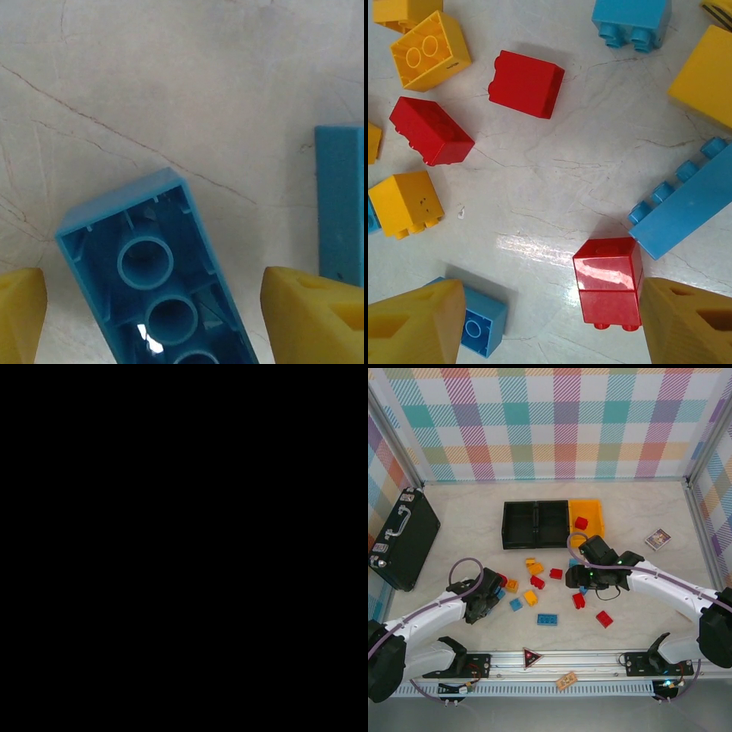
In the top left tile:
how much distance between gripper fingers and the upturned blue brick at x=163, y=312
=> From the end effector fingertips to the upturned blue brick at x=163, y=312 it is 0.8 cm.
